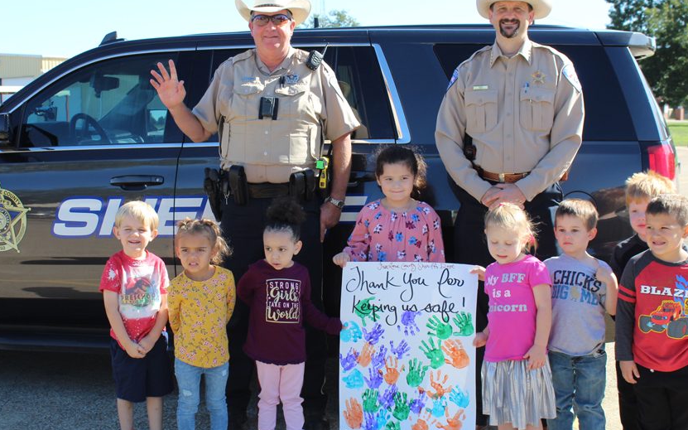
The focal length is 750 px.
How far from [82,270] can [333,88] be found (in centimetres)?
168

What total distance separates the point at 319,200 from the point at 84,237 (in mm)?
1329

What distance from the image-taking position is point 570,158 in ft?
11.4

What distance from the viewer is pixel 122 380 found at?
340cm

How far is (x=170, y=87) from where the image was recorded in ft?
11.5

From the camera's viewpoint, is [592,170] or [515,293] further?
[592,170]

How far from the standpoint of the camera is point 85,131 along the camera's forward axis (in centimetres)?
417

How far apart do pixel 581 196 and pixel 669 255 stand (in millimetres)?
782

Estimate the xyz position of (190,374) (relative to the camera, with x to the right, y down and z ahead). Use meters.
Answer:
(-0.70, 0.73, 3.40)

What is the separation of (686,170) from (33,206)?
18285mm

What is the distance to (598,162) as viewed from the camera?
149 inches

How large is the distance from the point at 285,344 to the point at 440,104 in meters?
1.43

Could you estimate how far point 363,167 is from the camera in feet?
12.8

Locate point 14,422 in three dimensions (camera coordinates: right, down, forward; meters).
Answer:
(-1.71, 1.08, 3.85)

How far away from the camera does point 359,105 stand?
4005 mm

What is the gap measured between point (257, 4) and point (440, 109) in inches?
40.0

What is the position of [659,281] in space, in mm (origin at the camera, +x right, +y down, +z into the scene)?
(1252, 263, 3044)

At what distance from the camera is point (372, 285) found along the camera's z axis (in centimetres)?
351

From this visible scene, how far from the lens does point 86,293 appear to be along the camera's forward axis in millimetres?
4061

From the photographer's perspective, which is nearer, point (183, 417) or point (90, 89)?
point (183, 417)
